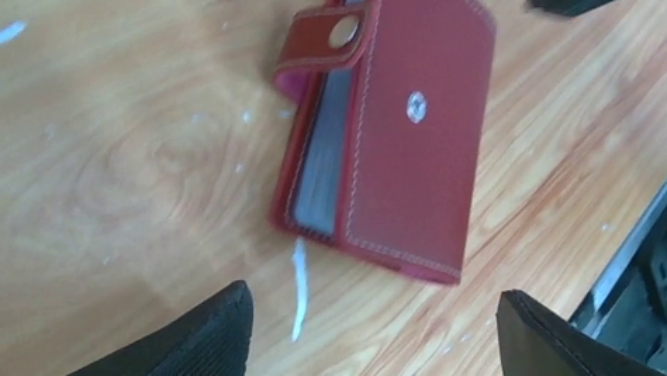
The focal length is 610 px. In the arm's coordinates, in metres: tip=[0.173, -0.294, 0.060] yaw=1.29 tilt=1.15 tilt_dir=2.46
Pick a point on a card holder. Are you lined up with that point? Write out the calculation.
Card holder: pixel (383, 68)
Spot straight below the gripper: (262, 298)
Offset right in the image ~ 0.018 m
Offset up in the image ~ 0.070 m
Image right, in the arm's axes = (cos(yaw), sin(yaw)) = (cos(1.29), sin(1.29)) = (0.277, 0.961)
Image up, in the arm's axes = (-sin(yaw), cos(yaw)) = (-0.961, 0.277)
Move = offset right * image right + offset up * image up = 0.018 * (0.277, 0.961) + 0.070 * (-0.961, 0.277) = (-0.062, 0.037) m
Target = tip + move = (0.173, -0.294) + (-0.062, 0.037) = (0.111, -0.257) m
Length of the move = sqrt((-0.062)**2 + 0.037**2) = 0.072 m
Lined up (within 0.02 m)? 0.072 >= 0.02, so no
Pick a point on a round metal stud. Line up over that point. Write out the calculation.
Round metal stud: pixel (345, 26)
Spot straight below the gripper: (262, 298)
Offset right in the image ~ 0.003 m
Offset up in the image ~ 0.079 m
Image right, in the arm's axes = (cos(yaw), sin(yaw)) = (cos(1.29), sin(1.29)) = (0.277, 0.961)
Image up, in the arm's axes = (-sin(yaw), cos(yaw)) = (-0.961, 0.277)
Move = offset right * image right + offset up * image up = 0.003 * (0.277, 0.961) + 0.079 * (-0.961, 0.277) = (-0.075, 0.025) m
Target = tip + move = (0.173, -0.294) + (-0.075, 0.025) = (0.098, -0.269) m
Length of the move = sqrt((-0.075)**2 + 0.025**2) = 0.079 m
Already lined up (within 0.02 m)? 0.079 >= 0.02, so no
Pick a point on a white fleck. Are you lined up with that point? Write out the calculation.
White fleck: pixel (10, 33)
Spot straight below the gripper: (262, 298)
Offset right in the image ~ -0.075 m
Offset up in the image ~ 0.063 m
Image right, in the arm's axes = (cos(yaw), sin(yaw)) = (cos(1.29), sin(1.29)) = (0.277, 0.961)
Image up, in the arm's axes = (-sin(yaw), cos(yaw)) = (-0.961, 0.277)
Move = offset right * image right + offset up * image up = -0.075 * (0.277, 0.961) + 0.063 * (-0.961, 0.277) = (-0.081, -0.055) m
Target = tip + move = (0.173, -0.294) + (-0.081, -0.055) = (0.092, -0.349) m
Length of the move = sqrt((-0.081)**2 + (-0.055)**2) = 0.098 m
Lined up (within 0.02 m)? 0.098 >= 0.02, so no
